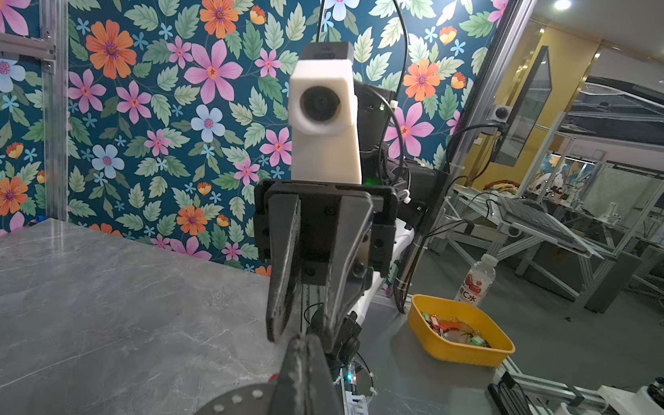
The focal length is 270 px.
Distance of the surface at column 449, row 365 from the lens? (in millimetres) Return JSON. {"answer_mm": 686}
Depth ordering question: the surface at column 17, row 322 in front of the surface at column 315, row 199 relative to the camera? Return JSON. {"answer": false}
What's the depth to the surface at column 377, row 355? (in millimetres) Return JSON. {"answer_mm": 634}
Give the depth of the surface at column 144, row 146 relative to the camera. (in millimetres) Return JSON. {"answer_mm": 677}
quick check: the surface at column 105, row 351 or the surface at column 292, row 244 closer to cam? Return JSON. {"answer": "surface at column 292, row 244"}
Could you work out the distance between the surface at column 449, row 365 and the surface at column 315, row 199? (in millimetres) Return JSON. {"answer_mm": 678}
